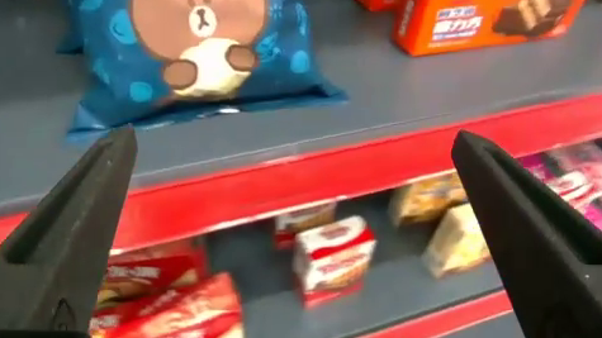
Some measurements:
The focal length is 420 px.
From the viewpoint of this photo, point (543, 146) is 15 in away.
From the camera's viewpoint, the farther of the blue bear-printed snack bag at pixel (202, 28) and point (370, 61) is point (370, 61).
In this image, the depth of point (250, 106) is roughly 13 in.
The camera depth at point (214, 162) is 11 in.
